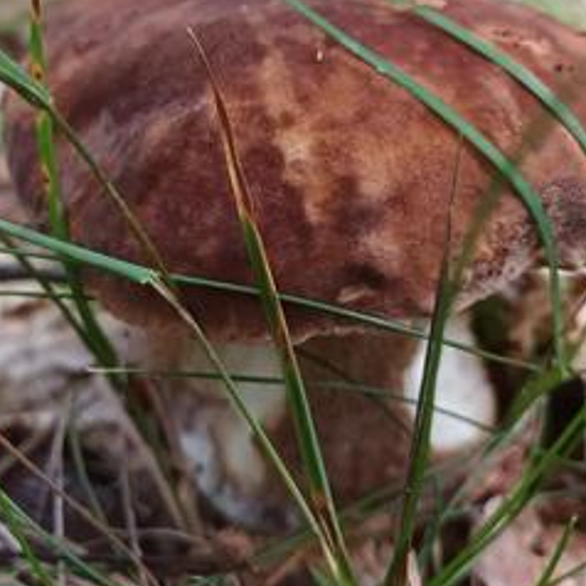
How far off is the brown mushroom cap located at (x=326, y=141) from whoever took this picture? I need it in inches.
6.8 in.
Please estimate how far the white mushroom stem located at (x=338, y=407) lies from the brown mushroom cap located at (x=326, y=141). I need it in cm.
5.2 cm.
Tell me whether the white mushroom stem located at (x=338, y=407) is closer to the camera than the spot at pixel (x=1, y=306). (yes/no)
Yes.
